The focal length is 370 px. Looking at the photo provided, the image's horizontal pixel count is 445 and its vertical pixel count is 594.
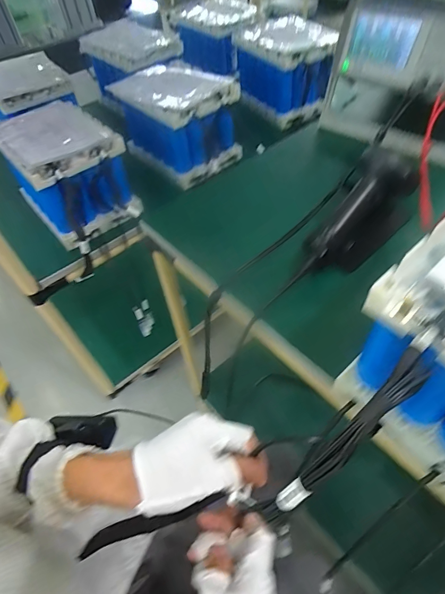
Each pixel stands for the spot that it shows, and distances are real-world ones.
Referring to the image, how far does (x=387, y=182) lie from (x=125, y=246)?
52.7 cm

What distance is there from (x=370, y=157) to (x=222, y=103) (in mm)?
426

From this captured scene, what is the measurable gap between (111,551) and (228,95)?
79.3cm

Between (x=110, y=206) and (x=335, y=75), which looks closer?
(x=335, y=75)

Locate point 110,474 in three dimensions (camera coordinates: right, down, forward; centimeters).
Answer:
(-9.6, 15.3, 31.8)

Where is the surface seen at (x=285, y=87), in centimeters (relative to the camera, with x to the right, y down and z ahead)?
(15.0, -50.1, 88.1)

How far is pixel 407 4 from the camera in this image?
0.50 m

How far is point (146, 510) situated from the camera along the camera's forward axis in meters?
0.30

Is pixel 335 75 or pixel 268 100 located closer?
pixel 335 75

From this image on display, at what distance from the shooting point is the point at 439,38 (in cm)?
49.7

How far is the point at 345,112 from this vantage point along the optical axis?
0.73 metres

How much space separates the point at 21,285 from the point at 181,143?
434mm

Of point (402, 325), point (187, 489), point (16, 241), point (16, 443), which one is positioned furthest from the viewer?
point (16, 241)

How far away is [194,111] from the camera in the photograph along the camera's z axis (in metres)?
0.73

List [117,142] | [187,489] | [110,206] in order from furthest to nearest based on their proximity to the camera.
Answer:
[110,206], [117,142], [187,489]

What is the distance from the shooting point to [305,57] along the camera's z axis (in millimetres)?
837

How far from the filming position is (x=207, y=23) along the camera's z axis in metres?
1.02

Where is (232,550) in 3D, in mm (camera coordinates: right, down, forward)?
(9, 233, 340)

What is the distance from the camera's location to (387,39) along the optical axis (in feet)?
1.75

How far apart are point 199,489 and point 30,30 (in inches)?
72.47

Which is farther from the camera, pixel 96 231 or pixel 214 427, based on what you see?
pixel 96 231

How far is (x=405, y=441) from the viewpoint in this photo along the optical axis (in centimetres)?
32.6

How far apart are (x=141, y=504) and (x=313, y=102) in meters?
0.95
